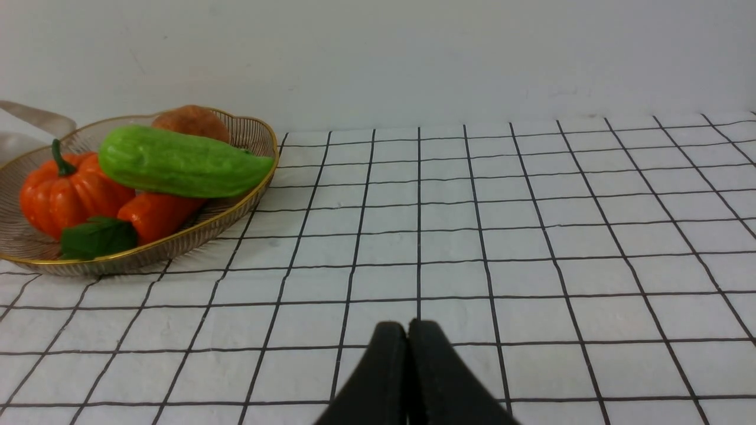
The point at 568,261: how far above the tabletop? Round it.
Roughly 0 cm.
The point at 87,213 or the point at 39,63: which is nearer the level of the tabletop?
The point at 87,213.
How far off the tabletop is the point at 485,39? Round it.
Roughly 9 cm.
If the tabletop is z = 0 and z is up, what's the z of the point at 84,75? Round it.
Roughly 8 cm.
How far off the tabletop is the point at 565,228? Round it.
Roughly 0 cm.
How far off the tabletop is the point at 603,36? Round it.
Roughly 9 cm.
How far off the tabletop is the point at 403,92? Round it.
Roughly 4 cm.
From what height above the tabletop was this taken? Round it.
Roughly 26 cm.
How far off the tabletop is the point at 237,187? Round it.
Roughly 3 cm.
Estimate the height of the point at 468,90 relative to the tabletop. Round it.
Roughly 4 cm.
